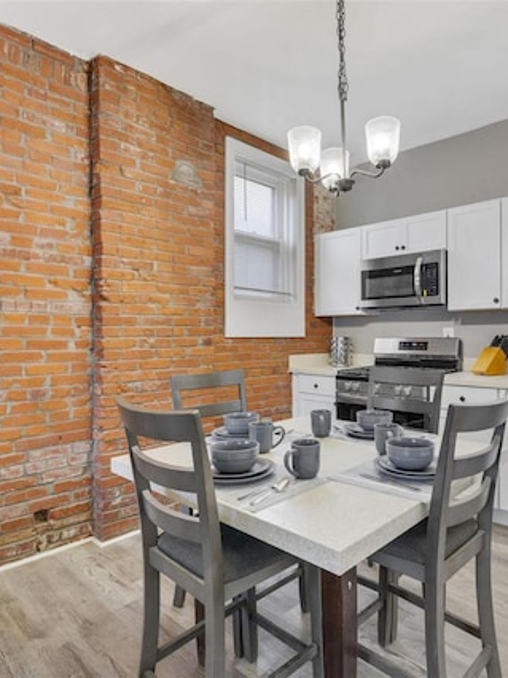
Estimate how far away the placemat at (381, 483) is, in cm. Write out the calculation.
Opposite edges: (331, 476), (429, 501)
Physical size: about 28.6 cm
Apparent size = sqrt((429 - 331)^2 + (501 - 476)^2) = 101 px
Focal length: about 450 px
Distance = focal length * physical size / apparent size = 450 * 28.6 / 101 = 127.4 cm
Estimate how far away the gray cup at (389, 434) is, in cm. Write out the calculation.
Opposite edges: (385, 423), (385, 454)
Physical size: about 10.9 cm
Apparent size = 454 - 423 = 31 px
Distance = focal length * physical size / apparent size = 450 * 10.9 / 31 = 158.2 cm
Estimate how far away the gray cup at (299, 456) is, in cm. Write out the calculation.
Opposite edges: (302, 437), (302, 480)
Physical size: about 12.4 cm
Apparent size = 480 - 437 = 43 px
Distance = focal length * physical size / apparent size = 450 * 12.4 / 43 = 129.8 cm
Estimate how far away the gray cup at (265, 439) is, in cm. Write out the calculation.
Opposite edges: (249, 435), (285, 435)
Physical size: about 12.9 cm
Apparent size = 285 - 249 = 36 px
Distance = focal length * physical size / apparent size = 450 * 12.9 / 36 = 161.2 cm
